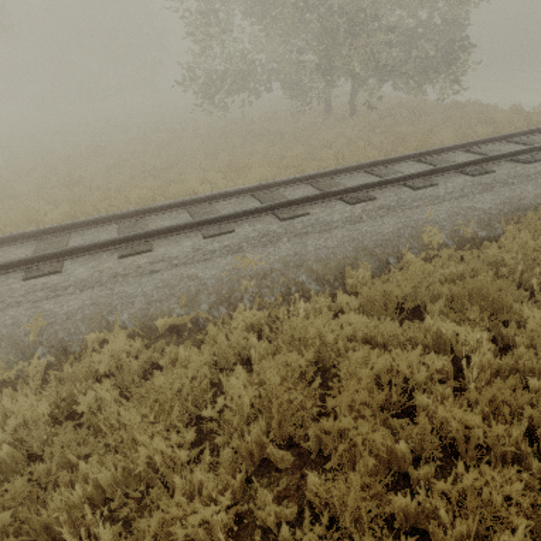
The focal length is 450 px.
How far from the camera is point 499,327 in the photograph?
5.16 m

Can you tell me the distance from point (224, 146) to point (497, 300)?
15.0 m

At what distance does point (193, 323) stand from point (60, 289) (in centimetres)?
221

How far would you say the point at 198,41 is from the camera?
17.5m

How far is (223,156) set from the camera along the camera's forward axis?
1675cm

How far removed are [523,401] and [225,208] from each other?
6.69 m

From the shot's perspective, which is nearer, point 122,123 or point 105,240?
point 105,240

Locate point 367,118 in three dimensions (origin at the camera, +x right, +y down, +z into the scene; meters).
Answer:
(4.28, -6.68, 19.52)

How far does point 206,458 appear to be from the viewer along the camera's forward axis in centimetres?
395

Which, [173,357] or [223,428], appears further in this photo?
[173,357]

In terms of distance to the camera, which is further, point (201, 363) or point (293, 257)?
point (293, 257)

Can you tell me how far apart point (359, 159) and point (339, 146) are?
2.54 metres

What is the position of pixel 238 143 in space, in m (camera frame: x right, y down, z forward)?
(-1.22, -5.02, 17.93)

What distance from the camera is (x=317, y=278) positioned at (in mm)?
6705

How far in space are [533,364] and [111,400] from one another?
433 cm

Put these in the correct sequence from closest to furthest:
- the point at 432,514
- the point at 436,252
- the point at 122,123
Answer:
the point at 432,514 < the point at 436,252 < the point at 122,123

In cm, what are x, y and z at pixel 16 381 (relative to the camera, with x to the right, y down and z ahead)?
(-303, 133, 567)

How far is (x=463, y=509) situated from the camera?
3222 mm

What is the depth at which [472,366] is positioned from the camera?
456 cm

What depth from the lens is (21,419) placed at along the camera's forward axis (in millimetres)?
4546

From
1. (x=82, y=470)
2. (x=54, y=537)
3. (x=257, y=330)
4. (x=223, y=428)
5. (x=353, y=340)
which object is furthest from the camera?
(x=257, y=330)

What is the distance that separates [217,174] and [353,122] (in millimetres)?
8144
